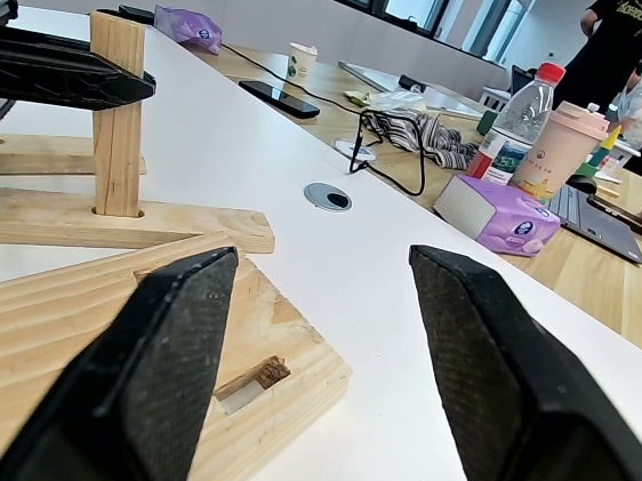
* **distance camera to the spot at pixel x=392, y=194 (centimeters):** 46.6
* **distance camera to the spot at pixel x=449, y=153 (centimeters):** 70.2
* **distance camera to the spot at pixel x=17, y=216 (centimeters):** 22.3
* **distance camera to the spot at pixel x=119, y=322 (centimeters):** 6.1
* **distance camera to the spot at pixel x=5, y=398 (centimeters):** 12.9
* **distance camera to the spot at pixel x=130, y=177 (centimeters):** 23.7
